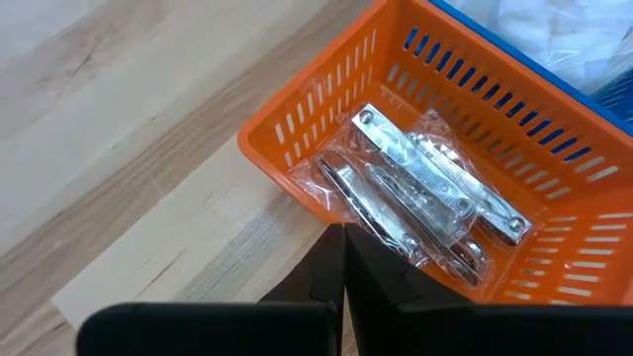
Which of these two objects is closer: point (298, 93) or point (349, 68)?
point (298, 93)

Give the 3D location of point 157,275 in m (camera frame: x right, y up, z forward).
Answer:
(-0.085, -0.050, 0.169)

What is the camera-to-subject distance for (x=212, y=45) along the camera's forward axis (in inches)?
8.41

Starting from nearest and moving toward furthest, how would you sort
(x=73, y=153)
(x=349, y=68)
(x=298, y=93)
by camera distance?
1. (x=298, y=93)
2. (x=349, y=68)
3. (x=73, y=153)

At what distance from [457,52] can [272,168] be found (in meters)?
0.107

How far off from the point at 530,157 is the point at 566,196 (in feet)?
0.095

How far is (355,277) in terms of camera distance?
8.4 centimetres

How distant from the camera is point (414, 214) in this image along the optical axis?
169 mm

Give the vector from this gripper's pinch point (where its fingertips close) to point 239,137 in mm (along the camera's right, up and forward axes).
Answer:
(-43, 37, 24)

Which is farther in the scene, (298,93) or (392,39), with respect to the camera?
(392,39)

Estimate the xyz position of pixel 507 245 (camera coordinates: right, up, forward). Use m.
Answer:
(0.105, -0.036, 0.176)

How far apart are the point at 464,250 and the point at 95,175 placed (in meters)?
0.211

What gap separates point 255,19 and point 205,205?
13.4cm

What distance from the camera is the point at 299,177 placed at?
0.182 meters

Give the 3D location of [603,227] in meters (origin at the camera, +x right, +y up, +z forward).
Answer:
(0.132, -0.022, 0.147)

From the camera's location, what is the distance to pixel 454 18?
5.91 inches

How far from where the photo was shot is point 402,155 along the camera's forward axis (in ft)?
0.574

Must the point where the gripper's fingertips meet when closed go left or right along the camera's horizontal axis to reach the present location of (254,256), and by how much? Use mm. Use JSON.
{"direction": "left", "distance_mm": 45}

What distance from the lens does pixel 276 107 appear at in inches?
5.42

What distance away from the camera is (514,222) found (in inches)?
6.63

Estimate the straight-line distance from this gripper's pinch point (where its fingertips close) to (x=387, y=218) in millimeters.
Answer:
66

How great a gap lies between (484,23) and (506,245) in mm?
117

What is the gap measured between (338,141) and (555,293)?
130 mm

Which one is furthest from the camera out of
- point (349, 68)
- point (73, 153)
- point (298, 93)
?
point (73, 153)

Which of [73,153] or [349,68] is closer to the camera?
[349,68]

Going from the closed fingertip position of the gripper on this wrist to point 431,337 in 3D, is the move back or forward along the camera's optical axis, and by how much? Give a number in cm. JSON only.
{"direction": "back", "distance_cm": 6.5}

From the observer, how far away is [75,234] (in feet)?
0.567
